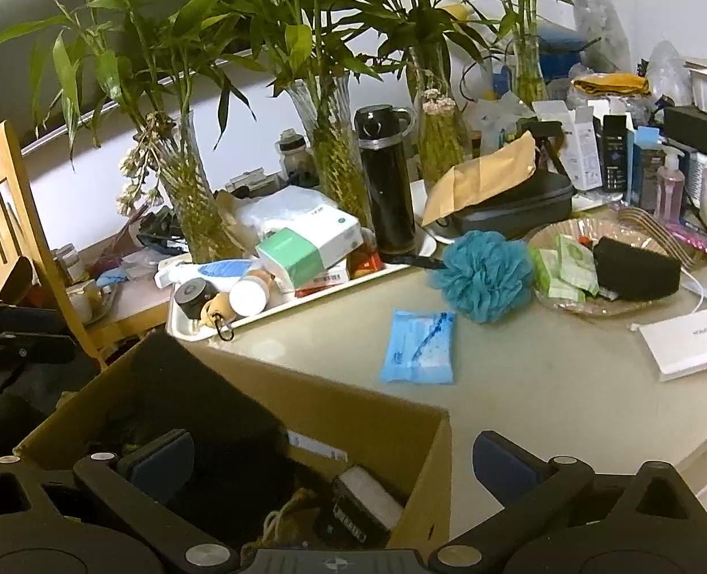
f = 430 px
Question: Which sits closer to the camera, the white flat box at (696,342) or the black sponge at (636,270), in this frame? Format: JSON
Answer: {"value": "white flat box"}

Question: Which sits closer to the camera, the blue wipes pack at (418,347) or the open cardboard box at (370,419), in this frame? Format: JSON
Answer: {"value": "open cardboard box"}

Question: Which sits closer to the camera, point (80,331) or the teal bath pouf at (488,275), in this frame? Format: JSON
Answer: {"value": "teal bath pouf at (488,275)"}

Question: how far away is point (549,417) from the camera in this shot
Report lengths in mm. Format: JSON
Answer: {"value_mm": 380}

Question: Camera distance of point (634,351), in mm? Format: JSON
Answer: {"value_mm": 418}

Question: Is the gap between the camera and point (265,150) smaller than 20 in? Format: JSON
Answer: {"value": false}

